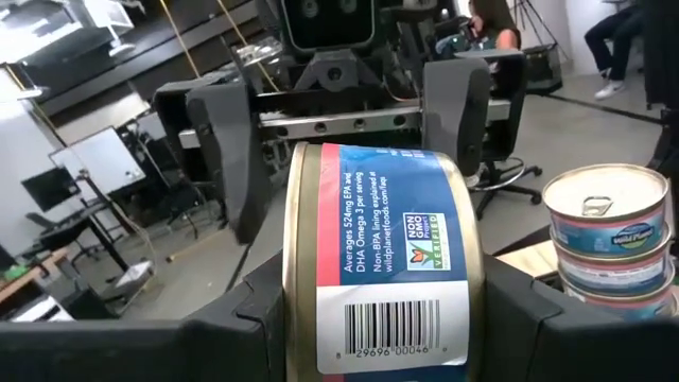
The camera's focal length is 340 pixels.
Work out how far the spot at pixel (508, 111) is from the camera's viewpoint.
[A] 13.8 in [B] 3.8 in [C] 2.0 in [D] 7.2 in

D

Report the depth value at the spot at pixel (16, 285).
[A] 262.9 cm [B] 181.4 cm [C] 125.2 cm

A

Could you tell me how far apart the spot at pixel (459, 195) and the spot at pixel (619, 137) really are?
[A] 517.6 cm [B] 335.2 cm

B

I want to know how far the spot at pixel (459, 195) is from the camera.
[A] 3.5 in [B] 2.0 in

A

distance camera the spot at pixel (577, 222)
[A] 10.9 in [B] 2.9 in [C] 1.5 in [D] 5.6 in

A

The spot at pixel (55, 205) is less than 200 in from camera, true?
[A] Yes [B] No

A

